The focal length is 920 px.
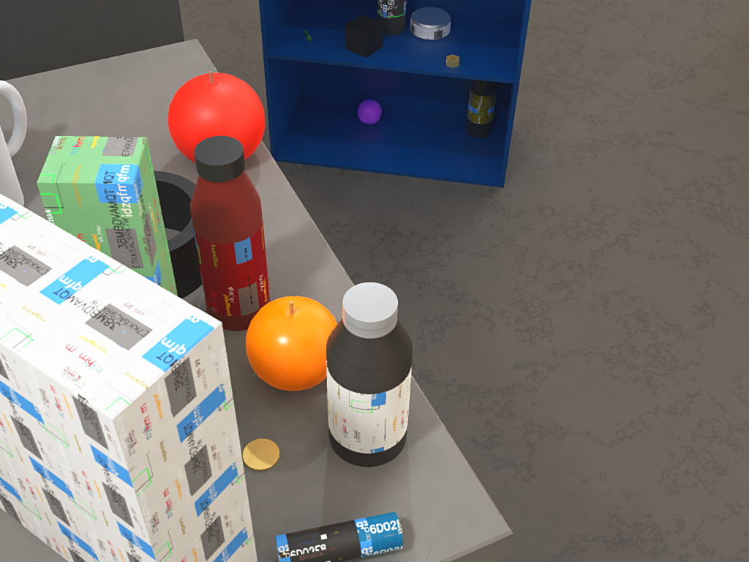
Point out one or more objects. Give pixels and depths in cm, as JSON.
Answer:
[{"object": "battery", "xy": [341, 540], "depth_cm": 51.3}, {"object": "coin", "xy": [261, 454], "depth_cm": 57.3}]

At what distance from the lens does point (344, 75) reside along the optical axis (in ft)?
7.154

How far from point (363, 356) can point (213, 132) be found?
0.974 ft

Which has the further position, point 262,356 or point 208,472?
point 262,356

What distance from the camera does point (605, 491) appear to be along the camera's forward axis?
1.494 meters

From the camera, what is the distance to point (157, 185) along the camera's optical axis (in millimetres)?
692

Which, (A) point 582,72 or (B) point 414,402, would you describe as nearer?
(B) point 414,402

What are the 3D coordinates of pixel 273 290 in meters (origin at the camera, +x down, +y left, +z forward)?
(0.007, 0.074, 0.676)

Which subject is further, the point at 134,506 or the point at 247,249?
the point at 247,249

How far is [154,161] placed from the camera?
781 millimetres

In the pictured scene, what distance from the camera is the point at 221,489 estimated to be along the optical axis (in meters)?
0.440

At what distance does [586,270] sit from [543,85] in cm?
66.3

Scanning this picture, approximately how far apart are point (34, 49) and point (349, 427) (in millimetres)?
632

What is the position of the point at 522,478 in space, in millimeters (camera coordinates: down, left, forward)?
(323, -242, 1508)

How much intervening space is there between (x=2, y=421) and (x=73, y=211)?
11.0cm

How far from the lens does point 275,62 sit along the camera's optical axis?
6.474 feet

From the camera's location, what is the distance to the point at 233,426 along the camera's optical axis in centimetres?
42.3

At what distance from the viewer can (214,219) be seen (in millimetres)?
577
